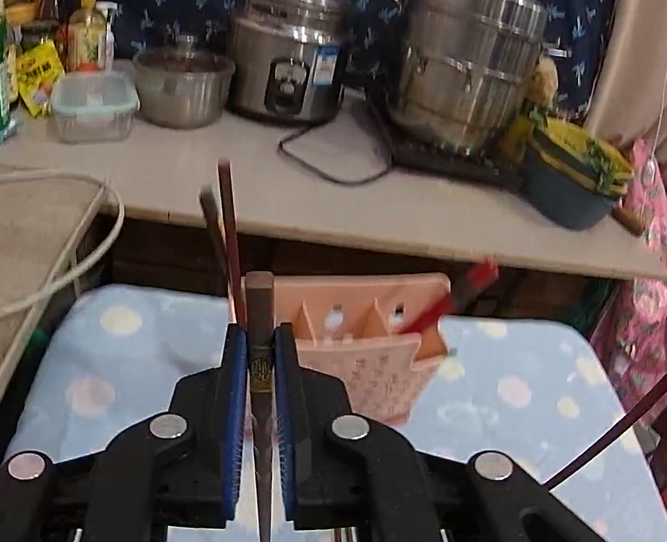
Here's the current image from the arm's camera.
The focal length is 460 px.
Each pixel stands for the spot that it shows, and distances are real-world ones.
Input: How much is the distance from the spot at pixel x=246, y=150 to the spot at pixel x=515, y=40?
Output: 50.4 cm
Input: How much is the distance from the spot at pixel x=56, y=319 to the spot at pixel x=470, y=59?
Output: 72.9 cm
Input: How much is the distance from the spot at pixel x=113, y=340 to the spot at pixel x=506, y=47?
Output: 72.8 cm
